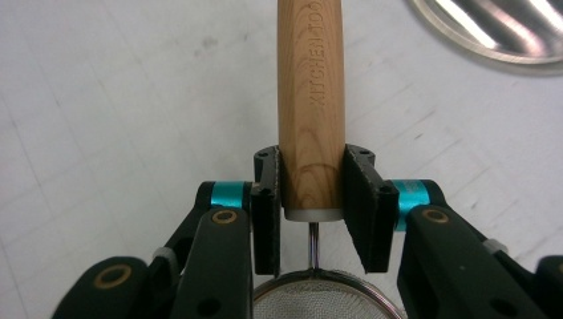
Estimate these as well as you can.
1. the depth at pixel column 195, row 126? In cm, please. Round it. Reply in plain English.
Estimated at 15 centimetres.
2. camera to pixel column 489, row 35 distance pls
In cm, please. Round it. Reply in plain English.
16 centimetres.
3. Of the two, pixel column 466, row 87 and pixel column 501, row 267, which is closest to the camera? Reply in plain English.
Closer: pixel column 501, row 267
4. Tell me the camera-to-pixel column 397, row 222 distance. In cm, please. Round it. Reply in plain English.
Pixel column 397, row 222 sits about 8 centimetres away.
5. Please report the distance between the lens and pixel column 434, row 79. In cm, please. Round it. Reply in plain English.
It's roughly 16 centimetres from the lens.
